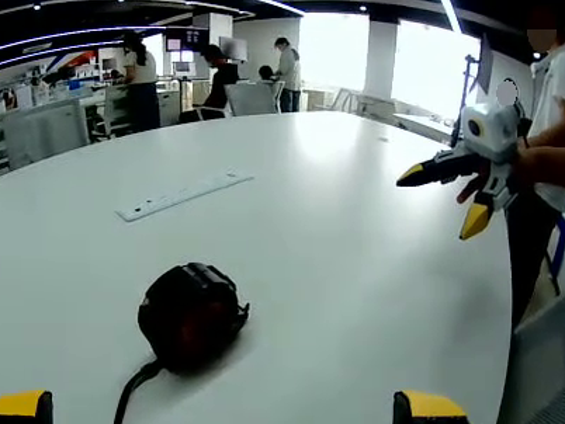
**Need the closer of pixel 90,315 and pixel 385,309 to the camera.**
pixel 90,315

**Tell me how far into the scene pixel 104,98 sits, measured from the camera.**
approx. 2572 mm

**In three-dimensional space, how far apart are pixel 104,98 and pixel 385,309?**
approx. 3255 mm

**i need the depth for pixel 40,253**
approx. 330 mm

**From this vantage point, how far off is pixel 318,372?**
approx. 244 mm

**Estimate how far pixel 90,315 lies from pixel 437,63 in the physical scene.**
approx. 5922 mm

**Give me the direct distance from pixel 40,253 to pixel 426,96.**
approx. 5811 mm

